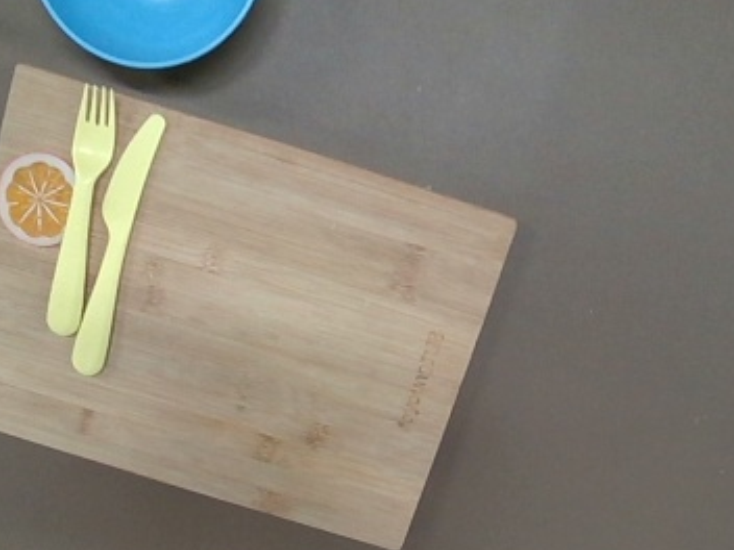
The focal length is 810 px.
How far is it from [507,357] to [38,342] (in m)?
0.312

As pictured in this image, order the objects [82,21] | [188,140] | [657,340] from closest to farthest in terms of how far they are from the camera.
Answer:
1. [82,21]
2. [188,140]
3. [657,340]

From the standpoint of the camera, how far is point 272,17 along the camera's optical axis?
0.519 meters

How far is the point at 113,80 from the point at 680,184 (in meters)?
0.369

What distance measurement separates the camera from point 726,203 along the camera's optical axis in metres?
0.544

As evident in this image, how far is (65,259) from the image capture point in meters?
0.506

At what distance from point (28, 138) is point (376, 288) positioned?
0.240 metres

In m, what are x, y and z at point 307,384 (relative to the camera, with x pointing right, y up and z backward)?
(-0.040, -0.072, -0.529)

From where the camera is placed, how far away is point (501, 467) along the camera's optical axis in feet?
1.819

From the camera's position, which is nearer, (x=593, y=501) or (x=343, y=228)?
(x=343, y=228)

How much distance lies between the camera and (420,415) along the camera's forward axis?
534 mm

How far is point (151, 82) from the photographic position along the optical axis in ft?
1.704

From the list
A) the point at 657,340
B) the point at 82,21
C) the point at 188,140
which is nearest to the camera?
the point at 82,21

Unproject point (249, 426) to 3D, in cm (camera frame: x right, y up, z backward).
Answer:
(-7.9, -10.1, -53.0)

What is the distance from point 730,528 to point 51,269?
49.7 cm

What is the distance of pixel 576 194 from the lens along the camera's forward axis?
0.539 metres

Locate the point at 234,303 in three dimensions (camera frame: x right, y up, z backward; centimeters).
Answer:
(-8.6, -1.9, -52.1)

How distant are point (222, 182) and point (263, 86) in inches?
2.63

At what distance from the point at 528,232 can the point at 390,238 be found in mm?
92

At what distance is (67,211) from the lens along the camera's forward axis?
0.504 meters

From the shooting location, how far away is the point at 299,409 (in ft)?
1.740

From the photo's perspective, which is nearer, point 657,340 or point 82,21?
point 82,21

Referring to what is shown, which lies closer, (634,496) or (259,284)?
(259,284)
